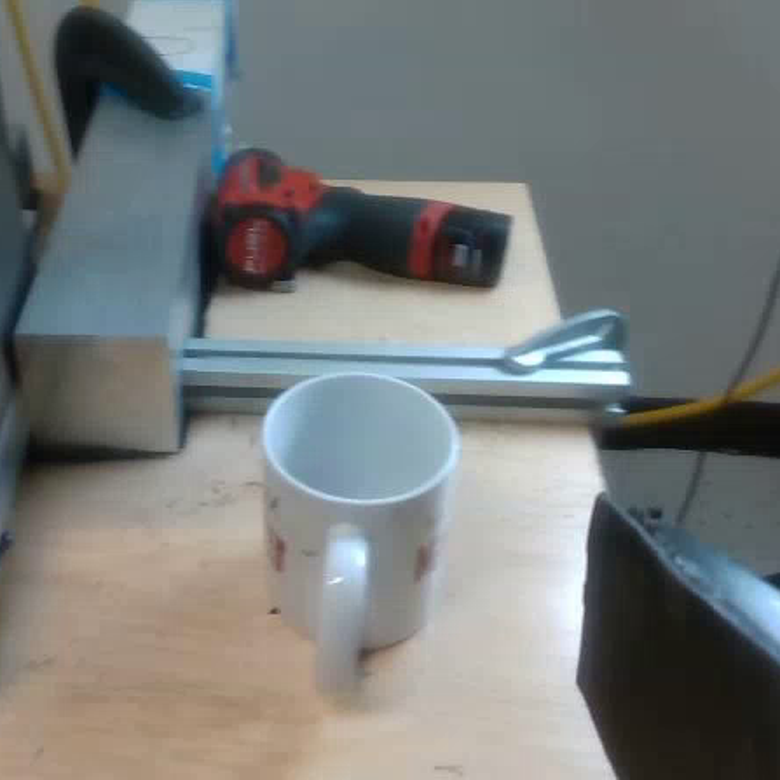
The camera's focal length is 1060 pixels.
> Which would take less wrapping paper to cover completely, the white mug seen at column 362, row 449 or the handle seen at column 341, row 615?
[A] the handle
[B] the white mug
A
> Suppose you set the white mug seen at column 362, row 449 and the handle seen at column 341, row 615 one over the other. Which one could fully conceal the other beneath it, the handle seen at column 341, row 615 or the white mug seen at column 362, row 449?
[A] the white mug
[B] the handle
A
